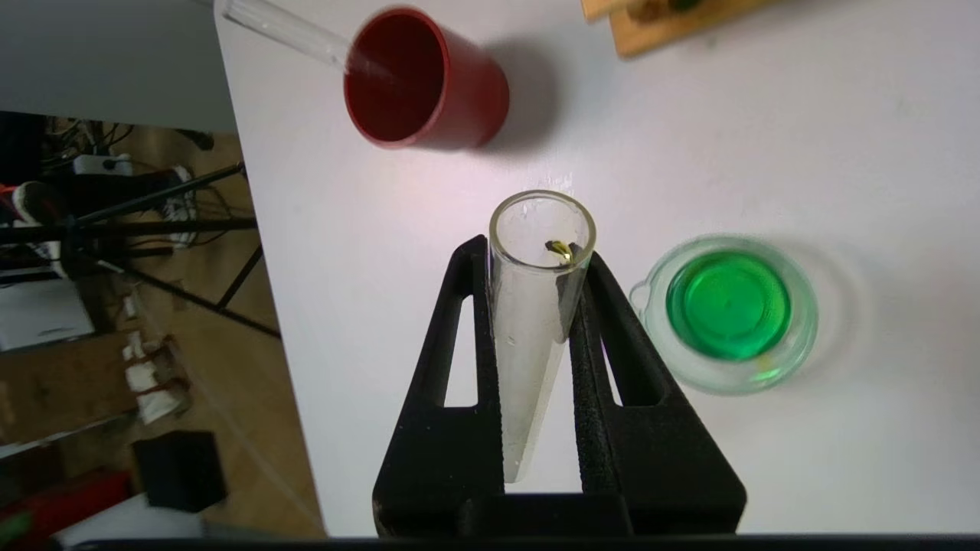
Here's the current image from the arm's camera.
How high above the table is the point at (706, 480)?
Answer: about 264 mm
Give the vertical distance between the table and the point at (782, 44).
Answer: about 0 mm
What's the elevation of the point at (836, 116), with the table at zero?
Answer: about 0 mm
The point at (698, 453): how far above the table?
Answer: about 261 mm
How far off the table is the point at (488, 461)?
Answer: about 275 mm
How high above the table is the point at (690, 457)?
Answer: about 262 mm
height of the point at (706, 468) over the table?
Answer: about 263 mm
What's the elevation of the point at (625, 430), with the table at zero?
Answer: about 262 mm
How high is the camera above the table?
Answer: about 336 mm
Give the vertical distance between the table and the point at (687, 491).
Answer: about 267 mm
